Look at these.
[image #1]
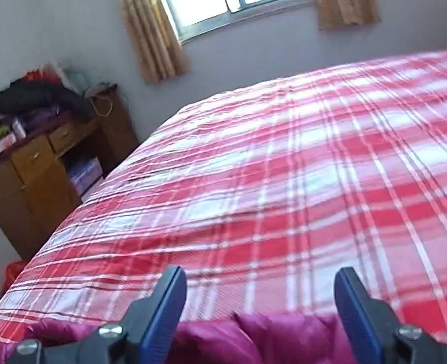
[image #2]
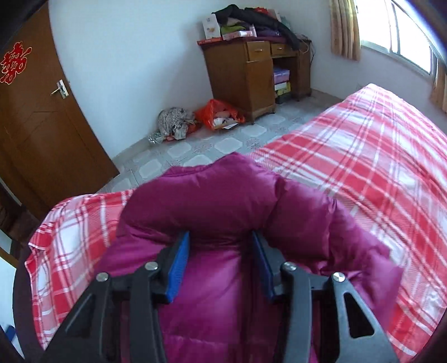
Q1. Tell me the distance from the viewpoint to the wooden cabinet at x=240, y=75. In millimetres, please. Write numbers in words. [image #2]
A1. one thousand one hundred thirty-five millimetres

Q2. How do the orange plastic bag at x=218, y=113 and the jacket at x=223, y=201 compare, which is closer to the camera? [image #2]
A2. the jacket

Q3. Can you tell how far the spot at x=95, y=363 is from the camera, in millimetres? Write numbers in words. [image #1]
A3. sixty-three millimetres

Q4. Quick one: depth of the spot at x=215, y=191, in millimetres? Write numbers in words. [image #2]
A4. one hundred eleven millimetres

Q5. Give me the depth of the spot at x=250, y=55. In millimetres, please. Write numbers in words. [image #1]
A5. one thousand eight hundred seventy-nine millimetres

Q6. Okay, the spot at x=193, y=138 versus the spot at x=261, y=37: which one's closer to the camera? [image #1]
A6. the spot at x=193, y=138

